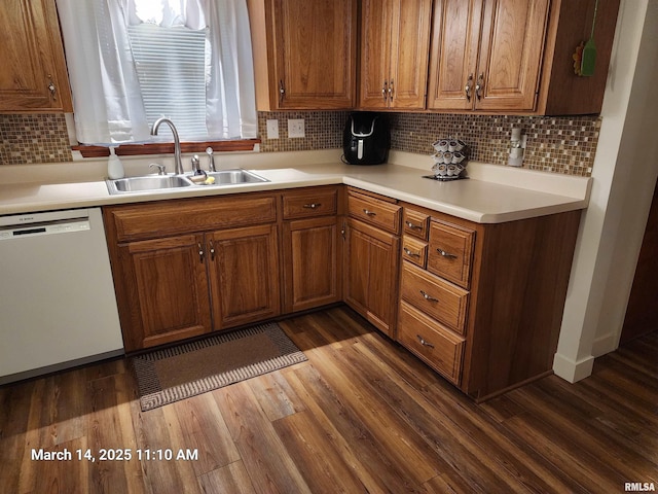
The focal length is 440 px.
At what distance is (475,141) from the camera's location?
95.7 inches

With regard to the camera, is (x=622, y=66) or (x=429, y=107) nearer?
(x=622, y=66)

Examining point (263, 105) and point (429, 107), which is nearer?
point (429, 107)

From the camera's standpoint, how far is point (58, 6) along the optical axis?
6.95 ft

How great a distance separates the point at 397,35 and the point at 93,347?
7.43 feet

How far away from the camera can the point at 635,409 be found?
6.32 feet

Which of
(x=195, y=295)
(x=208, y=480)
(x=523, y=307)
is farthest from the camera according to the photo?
(x=195, y=295)

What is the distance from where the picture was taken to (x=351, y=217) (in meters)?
2.58

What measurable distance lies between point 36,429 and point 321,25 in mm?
2473

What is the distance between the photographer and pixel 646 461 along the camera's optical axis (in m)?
1.64

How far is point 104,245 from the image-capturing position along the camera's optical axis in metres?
2.05

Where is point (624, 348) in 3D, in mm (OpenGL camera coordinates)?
(1615, -553, -2391)

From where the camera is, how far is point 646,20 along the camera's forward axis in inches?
65.7

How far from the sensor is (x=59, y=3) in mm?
2113

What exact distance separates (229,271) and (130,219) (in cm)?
58

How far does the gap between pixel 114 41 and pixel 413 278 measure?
6.50 ft

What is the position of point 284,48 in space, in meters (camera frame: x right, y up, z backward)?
(-0.26, 1.14, -2.51)

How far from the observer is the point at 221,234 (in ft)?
7.57

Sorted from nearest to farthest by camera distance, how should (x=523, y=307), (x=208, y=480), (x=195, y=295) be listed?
(x=208, y=480) → (x=523, y=307) → (x=195, y=295)

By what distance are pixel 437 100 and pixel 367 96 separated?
0.62 metres

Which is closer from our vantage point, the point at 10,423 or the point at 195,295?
the point at 10,423

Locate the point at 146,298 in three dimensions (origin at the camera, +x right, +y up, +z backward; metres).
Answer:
(-0.93, -0.26, -2.23)

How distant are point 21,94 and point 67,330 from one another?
3.67 feet
